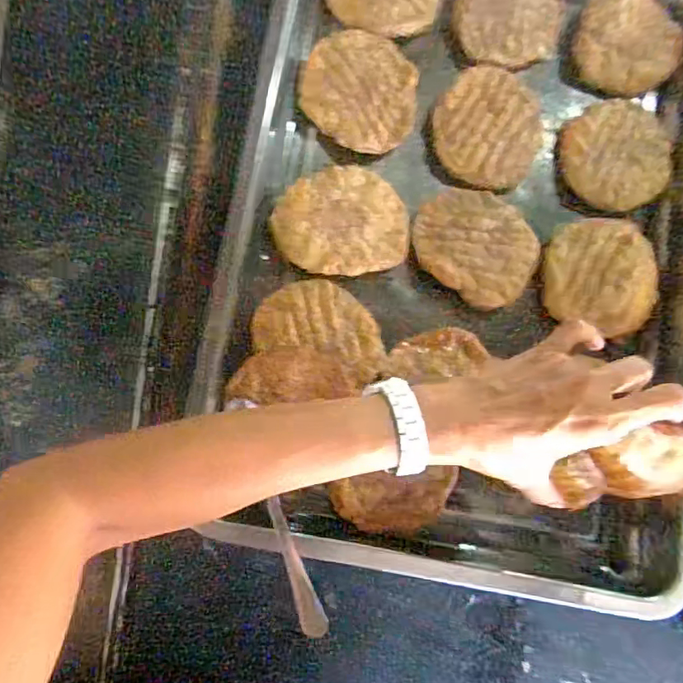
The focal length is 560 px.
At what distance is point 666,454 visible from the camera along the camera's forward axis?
352 mm

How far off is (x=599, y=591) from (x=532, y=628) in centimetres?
6.0

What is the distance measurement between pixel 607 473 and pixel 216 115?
0.420 metres

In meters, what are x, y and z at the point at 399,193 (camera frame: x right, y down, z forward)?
(0.046, -0.122, 0.521)

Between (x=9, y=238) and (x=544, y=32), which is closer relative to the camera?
(x=9, y=238)

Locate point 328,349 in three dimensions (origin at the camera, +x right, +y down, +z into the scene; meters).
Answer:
(-0.013, 0.010, 0.462)

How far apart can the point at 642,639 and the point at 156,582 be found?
1.312ft

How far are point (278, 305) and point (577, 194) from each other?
28.1 centimetres

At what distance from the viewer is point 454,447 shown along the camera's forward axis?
12.77 inches

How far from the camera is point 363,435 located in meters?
0.312

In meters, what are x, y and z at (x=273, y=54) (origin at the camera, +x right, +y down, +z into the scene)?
(-0.059, -0.226, 0.493)

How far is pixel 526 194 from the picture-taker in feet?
1.748

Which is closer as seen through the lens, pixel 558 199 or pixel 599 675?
pixel 599 675

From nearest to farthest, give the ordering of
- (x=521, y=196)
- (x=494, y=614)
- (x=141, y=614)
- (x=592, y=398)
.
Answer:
(x=592, y=398)
(x=141, y=614)
(x=494, y=614)
(x=521, y=196)

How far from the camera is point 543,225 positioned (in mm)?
526

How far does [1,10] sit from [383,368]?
406mm

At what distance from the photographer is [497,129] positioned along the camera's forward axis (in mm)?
548

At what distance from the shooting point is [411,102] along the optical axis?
53.6 cm

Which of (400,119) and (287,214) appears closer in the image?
(287,214)

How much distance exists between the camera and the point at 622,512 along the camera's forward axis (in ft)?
1.501

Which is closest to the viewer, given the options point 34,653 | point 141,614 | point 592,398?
point 34,653

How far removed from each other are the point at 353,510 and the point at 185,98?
37.7 cm

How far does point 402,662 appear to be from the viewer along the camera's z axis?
0.435 meters
